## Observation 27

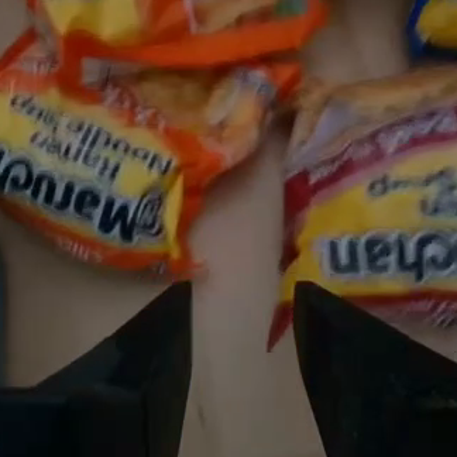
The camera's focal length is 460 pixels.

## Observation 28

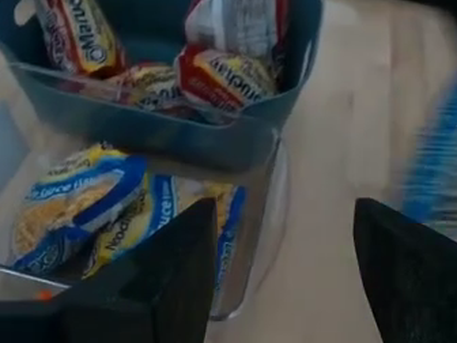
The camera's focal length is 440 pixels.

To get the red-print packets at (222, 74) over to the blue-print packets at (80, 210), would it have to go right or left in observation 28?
left
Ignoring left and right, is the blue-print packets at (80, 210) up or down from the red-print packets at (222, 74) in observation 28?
down
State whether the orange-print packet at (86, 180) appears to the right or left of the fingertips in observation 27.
left
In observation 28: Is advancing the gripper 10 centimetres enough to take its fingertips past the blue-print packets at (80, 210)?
no
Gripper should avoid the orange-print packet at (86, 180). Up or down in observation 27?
down
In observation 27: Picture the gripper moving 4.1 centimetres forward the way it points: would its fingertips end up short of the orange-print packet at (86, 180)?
yes
